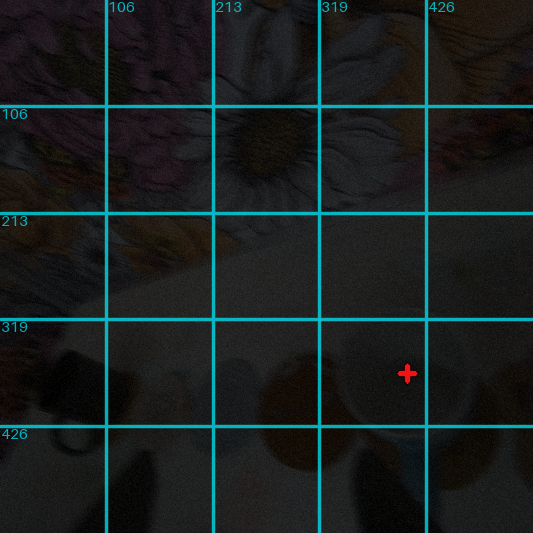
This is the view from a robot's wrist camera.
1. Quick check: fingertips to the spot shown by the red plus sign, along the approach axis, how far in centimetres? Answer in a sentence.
The along-axis distance from the fingertips to the spot shown by the red plus sign works out to 15.5 centimetres.
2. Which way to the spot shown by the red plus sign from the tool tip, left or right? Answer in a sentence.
To grasp the spot shown by the red plus sign, the jaws have to slide right.
